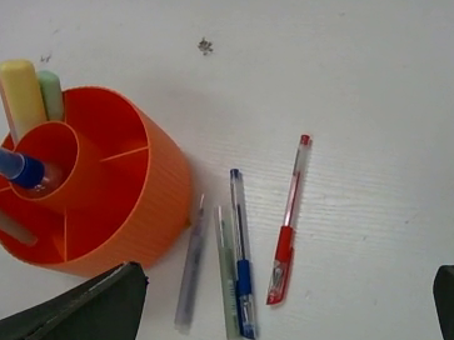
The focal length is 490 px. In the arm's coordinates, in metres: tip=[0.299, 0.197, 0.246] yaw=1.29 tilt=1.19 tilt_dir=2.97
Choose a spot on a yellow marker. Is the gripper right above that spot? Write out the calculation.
Yellow marker: pixel (16, 74)
Where the gripper would land: (373, 332)
Error right in the picture ≈ -0.229 m
Error up in the picture ≈ 0.174 m
Picture right, in the arm's axes = (cos(yaw), sin(yaw)) = (cos(1.29), sin(1.29)) = (0.277, 0.961)
Picture up, in the arm's axes = (-sin(yaw), cos(yaw)) = (-0.961, 0.277)
Move = error right × picture right + error up × picture up = -0.229 × (0.277, 0.961) + 0.174 × (-0.961, 0.277) = (-0.231, -0.172) m
Goal = tip + move = (0.299, 0.197) + (-0.231, -0.172) = (0.068, 0.025) m
Length of the move = √((-0.231)² + (-0.172)²) = 0.288 m
Lined up (within 0.02 m)? 0.288 ≥ 0.02, so no
